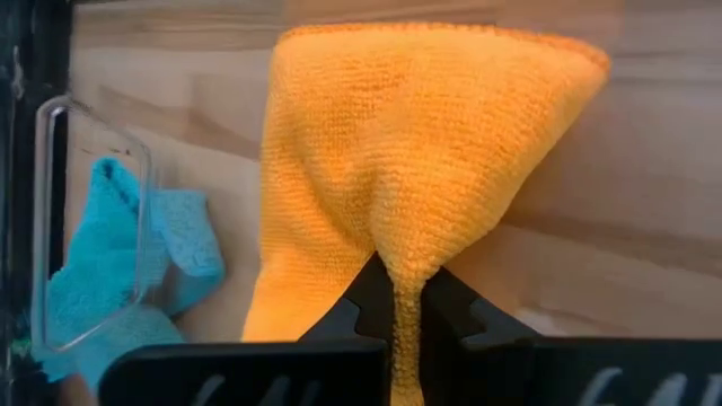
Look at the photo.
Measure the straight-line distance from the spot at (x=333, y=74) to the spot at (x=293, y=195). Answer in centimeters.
4.2 centimeters.
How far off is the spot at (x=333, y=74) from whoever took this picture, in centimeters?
11.4 centimeters.
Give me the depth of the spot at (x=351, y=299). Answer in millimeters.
73 millimeters.
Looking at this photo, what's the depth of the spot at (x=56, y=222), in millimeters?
341 millimeters.
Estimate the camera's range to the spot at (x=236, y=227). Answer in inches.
8.1 inches.
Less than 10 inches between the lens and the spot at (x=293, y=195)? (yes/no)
Yes.
